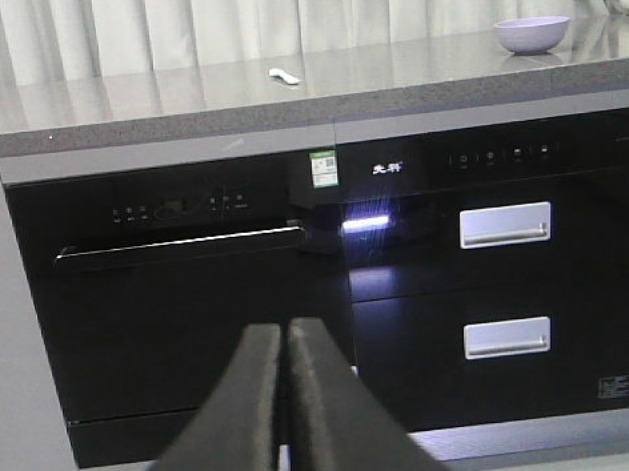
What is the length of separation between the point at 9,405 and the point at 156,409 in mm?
278

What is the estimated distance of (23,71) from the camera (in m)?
1.685

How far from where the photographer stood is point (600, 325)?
1320 millimetres

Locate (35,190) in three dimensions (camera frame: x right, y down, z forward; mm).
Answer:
(-483, -77, 1127)

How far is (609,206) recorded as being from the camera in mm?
1227

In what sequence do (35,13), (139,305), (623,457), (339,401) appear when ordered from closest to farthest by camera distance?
(339,401) → (139,305) → (623,457) → (35,13)

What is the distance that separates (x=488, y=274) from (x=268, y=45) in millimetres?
823

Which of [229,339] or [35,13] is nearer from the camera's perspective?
[229,339]

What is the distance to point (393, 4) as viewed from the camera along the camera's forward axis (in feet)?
5.427

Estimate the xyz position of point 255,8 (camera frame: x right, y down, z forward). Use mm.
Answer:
(-149, -572, 1640)

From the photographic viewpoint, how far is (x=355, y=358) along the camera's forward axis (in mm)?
1310

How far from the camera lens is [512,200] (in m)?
1.210

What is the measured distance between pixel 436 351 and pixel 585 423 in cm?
36.2

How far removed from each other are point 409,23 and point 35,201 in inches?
40.32

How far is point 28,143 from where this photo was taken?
109.6cm

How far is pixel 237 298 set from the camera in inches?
48.69

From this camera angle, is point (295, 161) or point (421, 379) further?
point (421, 379)
